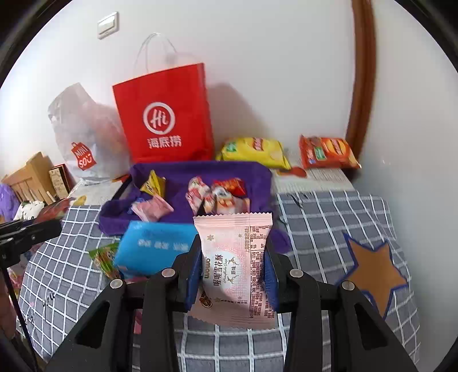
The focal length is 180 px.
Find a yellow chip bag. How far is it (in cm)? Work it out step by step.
Position in the image: (248, 149)
Opposite edges: (223, 146), (284, 155)
Size in the image = sqrt((284 - 223)**2 + (155 - 146)**2) = 62 px
Physical size ~ 16.4 cm
Distance = focal length * physical size / size in the image = 180 * 16.4 / 62 = 47.6 cm
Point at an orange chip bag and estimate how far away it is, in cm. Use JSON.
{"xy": [318, 151], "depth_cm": 44.7}
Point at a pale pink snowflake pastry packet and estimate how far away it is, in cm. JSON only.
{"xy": [231, 295], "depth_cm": 8.7}
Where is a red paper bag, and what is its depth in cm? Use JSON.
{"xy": [163, 107], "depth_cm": 35.0}
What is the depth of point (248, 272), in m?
0.09
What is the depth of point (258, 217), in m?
0.12
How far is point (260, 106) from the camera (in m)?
0.47
